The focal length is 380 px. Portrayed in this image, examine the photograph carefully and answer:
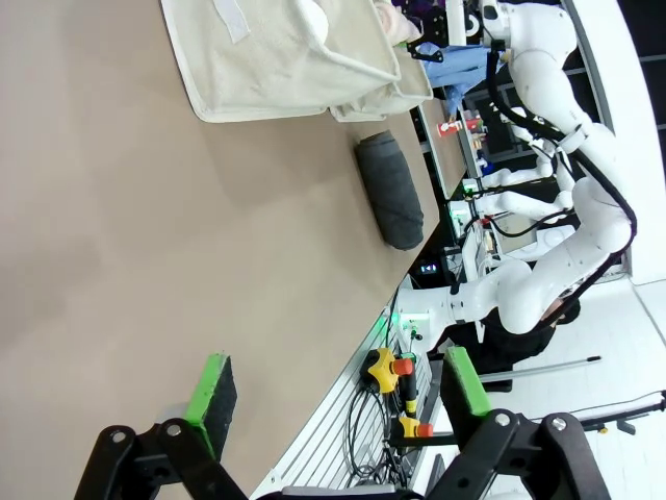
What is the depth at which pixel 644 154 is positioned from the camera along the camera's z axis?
2874mm

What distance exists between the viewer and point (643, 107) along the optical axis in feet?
9.025

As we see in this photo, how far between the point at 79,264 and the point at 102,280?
2.0cm

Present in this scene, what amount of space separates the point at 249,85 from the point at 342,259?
0.283 meters

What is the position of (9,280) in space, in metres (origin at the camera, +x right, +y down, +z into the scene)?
(-0.188, 0.015, 0.162)

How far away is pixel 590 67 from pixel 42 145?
15.049 ft

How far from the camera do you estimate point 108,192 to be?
235 mm

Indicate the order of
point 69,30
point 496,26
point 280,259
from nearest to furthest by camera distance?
point 69,30
point 280,259
point 496,26

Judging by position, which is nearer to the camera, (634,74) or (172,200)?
(172,200)

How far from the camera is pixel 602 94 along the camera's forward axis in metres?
3.052

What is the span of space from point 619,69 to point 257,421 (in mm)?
4535

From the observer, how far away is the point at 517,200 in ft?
6.381

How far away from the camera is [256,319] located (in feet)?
1.155

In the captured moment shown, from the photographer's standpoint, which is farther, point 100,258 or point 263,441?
point 263,441

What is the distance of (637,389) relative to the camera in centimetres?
209.9

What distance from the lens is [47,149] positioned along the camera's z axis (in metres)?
0.193

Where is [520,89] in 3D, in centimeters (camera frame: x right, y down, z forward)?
(32.6, -28.8, 55.3)
